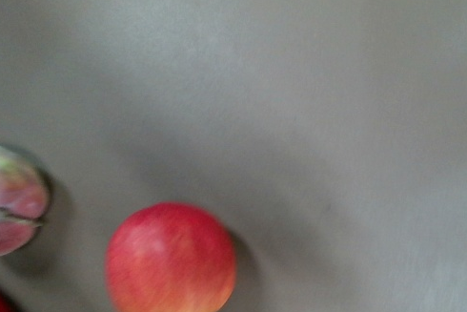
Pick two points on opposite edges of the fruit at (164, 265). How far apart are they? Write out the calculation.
True size: about 7.7 cm
Edges: (110, 239), (229, 298)
Size in pixels = sqrt((229 - 110)^2 + (298 - 239)^2) = 133 px
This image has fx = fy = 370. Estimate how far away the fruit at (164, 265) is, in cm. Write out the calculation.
Depth = focal length * true size / size in pixels = 370 * 7.7 / 133 = 21.4 cm
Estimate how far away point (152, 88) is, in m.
0.269
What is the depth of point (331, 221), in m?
0.248
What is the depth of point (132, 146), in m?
0.271
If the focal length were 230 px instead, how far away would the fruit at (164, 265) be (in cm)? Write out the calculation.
Depth = focal length * true size / size in pixels = 230 * 7.7 / 133 = 13.3 cm
